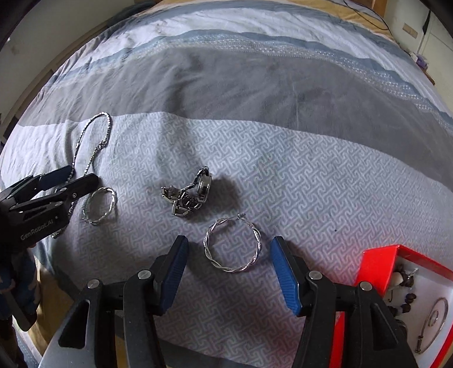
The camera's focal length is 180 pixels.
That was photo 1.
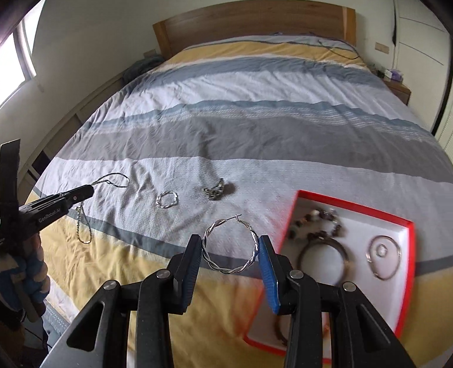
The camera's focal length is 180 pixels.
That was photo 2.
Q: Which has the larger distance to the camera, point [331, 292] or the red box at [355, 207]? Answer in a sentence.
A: Out of point [331, 292] and the red box at [355, 207], the one further from the camera is the red box at [355, 207].
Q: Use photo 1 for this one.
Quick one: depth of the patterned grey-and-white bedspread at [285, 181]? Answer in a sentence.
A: From the lens, the patterned grey-and-white bedspread at [285, 181] is about 124 mm away.
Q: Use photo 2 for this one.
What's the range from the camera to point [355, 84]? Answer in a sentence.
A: The estimated depth of point [355, 84] from the camera is 569 mm.
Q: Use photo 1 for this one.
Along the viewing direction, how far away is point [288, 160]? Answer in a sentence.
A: From where the picture was taken, point [288, 160] is about 129 mm away.
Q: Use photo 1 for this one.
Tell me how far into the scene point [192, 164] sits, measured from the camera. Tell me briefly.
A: From the lens, point [192, 164] is about 139 mm away.
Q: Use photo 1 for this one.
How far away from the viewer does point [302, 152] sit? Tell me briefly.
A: Point [302, 152] appears at a camera distance of 130 mm.
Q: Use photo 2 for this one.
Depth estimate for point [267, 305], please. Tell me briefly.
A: Point [267, 305] sits 182 mm from the camera.
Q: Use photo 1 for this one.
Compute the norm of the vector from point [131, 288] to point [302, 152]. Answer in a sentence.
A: In the real scene, point [131, 288] and point [302, 152] are separated by 140 mm, point to point.
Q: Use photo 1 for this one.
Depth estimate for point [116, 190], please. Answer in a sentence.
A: From the look of it, point [116, 190] is 137 mm from the camera.
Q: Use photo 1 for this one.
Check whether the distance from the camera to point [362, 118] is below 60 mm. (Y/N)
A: N.
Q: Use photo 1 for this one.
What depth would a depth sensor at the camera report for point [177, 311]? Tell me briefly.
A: From the lens, point [177, 311] is about 97 mm away.
